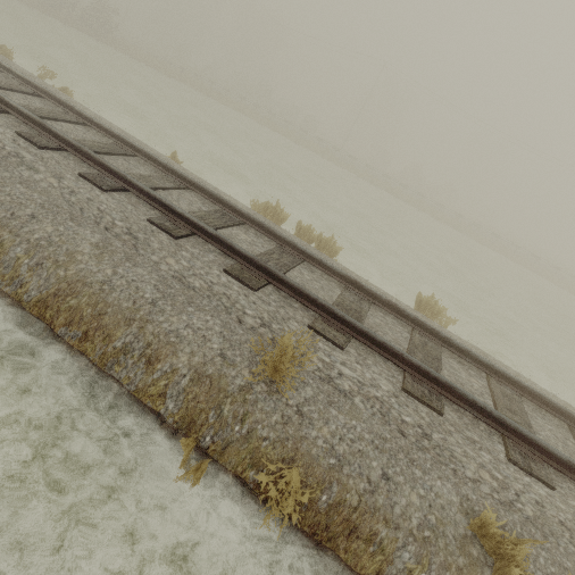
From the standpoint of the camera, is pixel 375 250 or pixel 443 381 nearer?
pixel 443 381

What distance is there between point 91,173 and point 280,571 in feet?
19.0

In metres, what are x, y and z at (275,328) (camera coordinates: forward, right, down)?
(4.61, -0.14, 0.50)

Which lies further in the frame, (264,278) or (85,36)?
(85,36)

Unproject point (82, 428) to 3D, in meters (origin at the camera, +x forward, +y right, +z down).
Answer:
(3.71, -1.94, 1.33)

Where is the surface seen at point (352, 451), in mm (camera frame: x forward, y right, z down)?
(3671, 651, 1591)

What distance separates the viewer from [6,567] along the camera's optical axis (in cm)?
292

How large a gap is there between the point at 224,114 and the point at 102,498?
104 ft

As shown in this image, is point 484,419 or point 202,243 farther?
point 202,243

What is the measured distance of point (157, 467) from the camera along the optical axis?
360cm

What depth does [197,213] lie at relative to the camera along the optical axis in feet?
20.8

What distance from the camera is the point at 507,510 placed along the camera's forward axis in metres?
3.84

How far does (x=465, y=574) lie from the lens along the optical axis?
322 cm

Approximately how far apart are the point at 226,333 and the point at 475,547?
10.3 ft

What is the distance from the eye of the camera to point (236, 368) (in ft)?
12.9

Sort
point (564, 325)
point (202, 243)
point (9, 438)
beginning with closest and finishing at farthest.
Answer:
point (9, 438) < point (202, 243) < point (564, 325)

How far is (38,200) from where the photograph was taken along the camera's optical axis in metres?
4.91

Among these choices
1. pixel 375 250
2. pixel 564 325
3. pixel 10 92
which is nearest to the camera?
pixel 10 92

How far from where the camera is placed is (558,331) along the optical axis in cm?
1695

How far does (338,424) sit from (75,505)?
2.42 m

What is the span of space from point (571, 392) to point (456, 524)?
10492 mm
